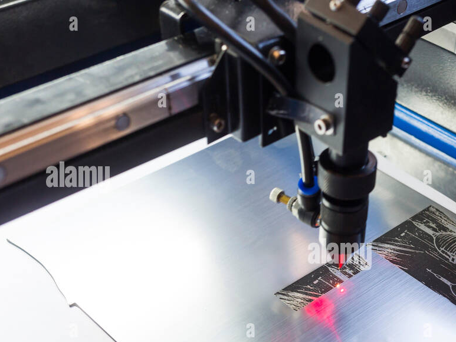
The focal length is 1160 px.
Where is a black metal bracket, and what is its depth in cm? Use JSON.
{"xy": [300, 112], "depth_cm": 56.3}
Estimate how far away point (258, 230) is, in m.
0.752
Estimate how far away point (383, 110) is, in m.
0.557
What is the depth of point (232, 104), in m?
0.585
